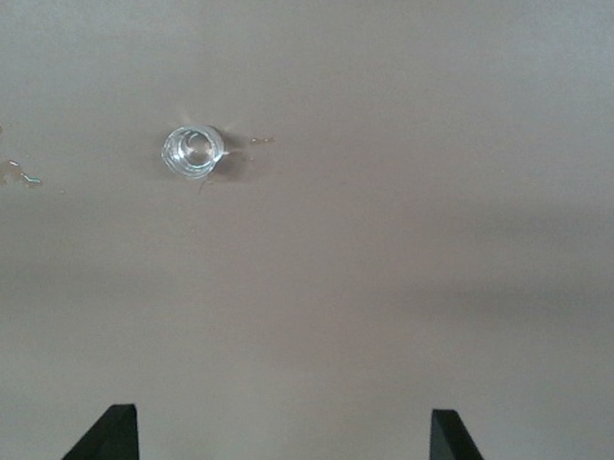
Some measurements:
**What distance is there between the tumbler at column 191, row 151 and the spot at pixel column 278, row 202? Use centimetres. No need to be exact. Digits only.**
10

**Is it more than 40 cm from the camera to the spot at pixel column 485, row 291? Yes or no?**
yes

**Please tell me the depth of the tumbler at column 191, row 151 as seen from the camera. Use centimetres. No need to be exact. Digits only.**
53

**The spot at pixel column 131, row 98 closer than 20 cm to the lens? Yes or no?**
no

**Measure the spot at pixel column 321, row 262 to the spot at pixel column 131, row 98, straight line. Use centimetres. No need to be exact. Digits only.**
26

